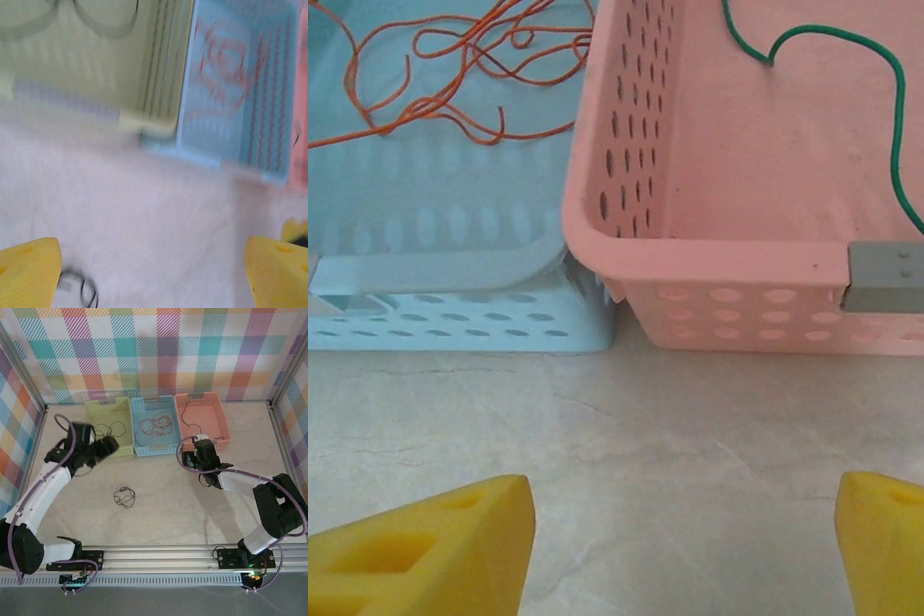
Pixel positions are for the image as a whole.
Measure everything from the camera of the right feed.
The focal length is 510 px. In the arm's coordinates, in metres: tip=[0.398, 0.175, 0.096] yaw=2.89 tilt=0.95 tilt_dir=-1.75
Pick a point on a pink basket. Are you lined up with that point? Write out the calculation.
Pink basket: at (721, 308)
Going straight down, the gripper lands at: (709, 532)
Error right in the image ~ 0.009 m
Error up in the image ~ 0.056 m
Image right, in the arm's axes = (cos(yaw), sin(yaw)) = (cos(2.89), sin(2.89)) = (-0.969, 0.249)
Image up, in the arm's axes = (-sin(yaw), cos(yaw)) = (-0.249, -0.969)
Move = error right * image right + error up * image up = 0.009 * (-0.969, 0.249) + 0.056 * (-0.249, -0.969) = (-0.023, -0.052) m
Target = tip + move = (0.398, 0.175) + (-0.023, -0.052) = (0.375, 0.123) m
Length of the move = sqrt((-0.023)**2 + (-0.052)**2) = 0.057 m
Lined up (within 0.02 m)? 0.057 >= 0.02, so no
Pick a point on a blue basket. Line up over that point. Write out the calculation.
Blue basket: at (462, 323)
Going straight down, the gripper lands at: (709, 532)
Error right in the image ~ -0.077 m
Error up in the image ~ 0.063 m
Image right, in the arm's axes = (cos(yaw), sin(yaw)) = (cos(2.89), sin(2.89)) = (-0.969, 0.249)
Image up, in the arm's axes = (-sin(yaw), cos(yaw)) = (-0.249, -0.969)
Move = error right * image right + error up * image up = -0.077 * (-0.969, 0.249) + 0.063 * (-0.249, -0.969) = (0.059, -0.080) m
Target = tip + move = (0.398, 0.175) + (0.059, -0.080) = (0.457, 0.095) m
Length of the move = sqrt(0.059**2 + (-0.080)**2) = 0.099 m
Already lined up (within 0.02 m)? 0.099 >= 0.02, so no
